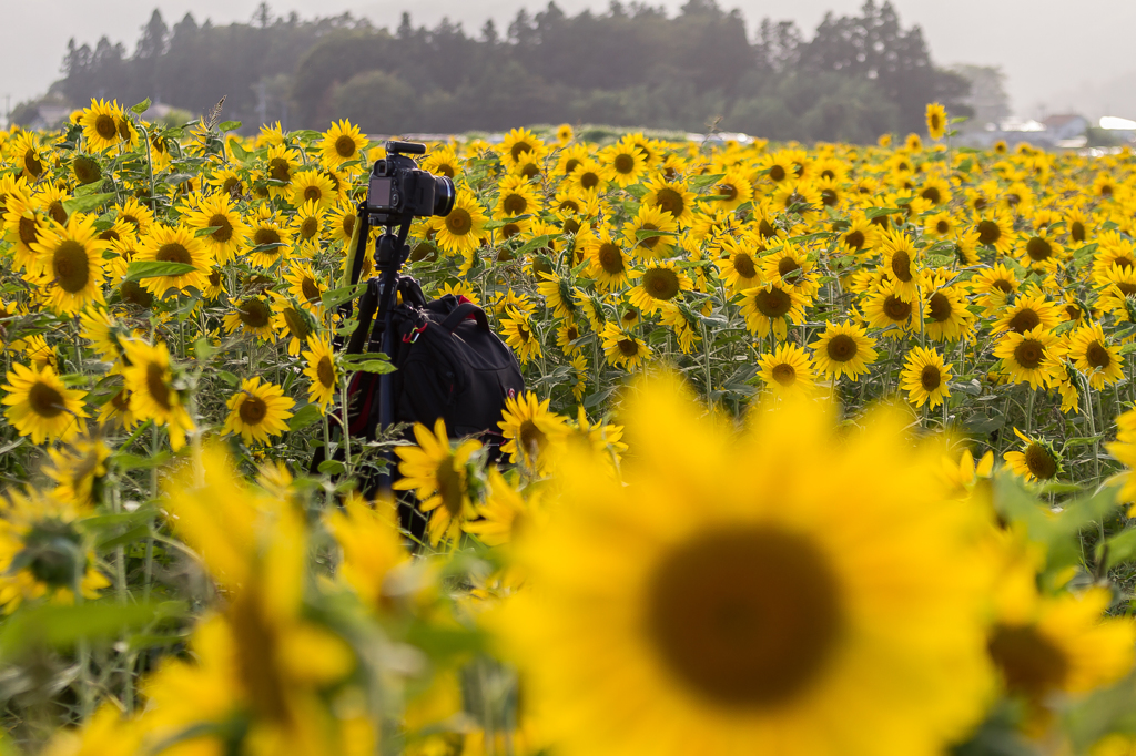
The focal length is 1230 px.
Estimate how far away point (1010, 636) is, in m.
0.948
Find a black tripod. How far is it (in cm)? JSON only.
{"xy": [379, 313], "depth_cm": 216.9}
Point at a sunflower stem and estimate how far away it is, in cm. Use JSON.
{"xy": [707, 358], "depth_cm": 246.9}
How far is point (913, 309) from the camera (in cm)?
268.6
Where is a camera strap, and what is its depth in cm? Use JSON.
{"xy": [356, 252], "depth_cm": 212.1}
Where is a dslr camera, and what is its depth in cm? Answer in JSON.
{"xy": [406, 187], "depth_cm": 206.0}
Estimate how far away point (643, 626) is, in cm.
90.3
